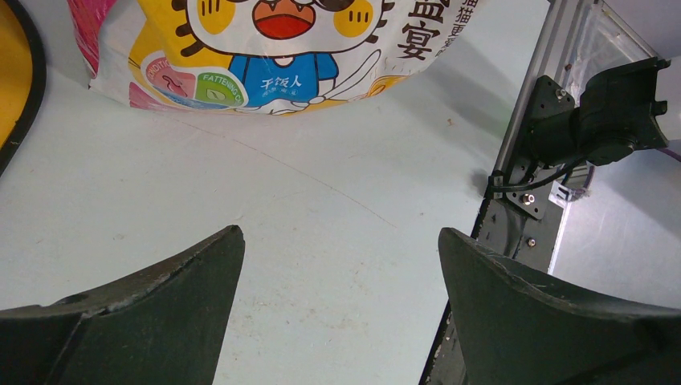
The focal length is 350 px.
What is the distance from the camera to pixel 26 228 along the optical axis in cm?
26.1

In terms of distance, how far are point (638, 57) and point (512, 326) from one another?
726mm

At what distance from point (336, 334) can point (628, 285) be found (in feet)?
1.48

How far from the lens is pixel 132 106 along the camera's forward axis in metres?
0.29

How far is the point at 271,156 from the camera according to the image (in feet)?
1.10

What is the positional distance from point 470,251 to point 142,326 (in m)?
0.09

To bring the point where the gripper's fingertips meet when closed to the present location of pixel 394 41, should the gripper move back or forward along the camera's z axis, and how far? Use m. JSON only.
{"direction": "forward", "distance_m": 0.079}

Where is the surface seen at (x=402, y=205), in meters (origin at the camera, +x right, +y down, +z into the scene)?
(0.066, 0.014, 0.382)

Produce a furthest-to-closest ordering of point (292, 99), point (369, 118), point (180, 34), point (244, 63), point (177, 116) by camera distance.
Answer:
point (369, 118) > point (177, 116) > point (292, 99) > point (244, 63) > point (180, 34)

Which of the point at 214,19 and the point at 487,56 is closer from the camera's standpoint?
the point at 214,19

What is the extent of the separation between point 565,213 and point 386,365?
0.32 metres

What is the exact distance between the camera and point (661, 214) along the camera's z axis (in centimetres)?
55.0

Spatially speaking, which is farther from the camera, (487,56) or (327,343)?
(487,56)

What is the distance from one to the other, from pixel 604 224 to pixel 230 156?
0.52 m

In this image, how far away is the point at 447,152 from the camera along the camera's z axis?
1.358 ft

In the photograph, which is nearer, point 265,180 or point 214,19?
point 214,19

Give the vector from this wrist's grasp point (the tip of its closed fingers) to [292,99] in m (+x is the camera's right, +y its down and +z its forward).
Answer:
(-0.032, -0.082, 0.087)

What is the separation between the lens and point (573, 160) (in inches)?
15.72

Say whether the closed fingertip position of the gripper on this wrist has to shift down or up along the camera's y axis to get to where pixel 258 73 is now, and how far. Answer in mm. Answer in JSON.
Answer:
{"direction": "up", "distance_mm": 88}

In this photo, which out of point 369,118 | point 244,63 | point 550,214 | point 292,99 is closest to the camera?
point 244,63

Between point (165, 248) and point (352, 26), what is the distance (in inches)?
9.15

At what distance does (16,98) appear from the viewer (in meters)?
0.26

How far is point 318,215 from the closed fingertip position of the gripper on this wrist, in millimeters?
198

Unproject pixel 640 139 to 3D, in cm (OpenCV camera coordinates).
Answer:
(28.7, -5.2, 33.0)

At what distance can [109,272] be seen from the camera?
275mm

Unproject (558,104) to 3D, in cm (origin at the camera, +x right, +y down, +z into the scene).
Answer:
(30.0, -12.4, 47.6)

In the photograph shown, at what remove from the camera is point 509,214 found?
1.407 ft
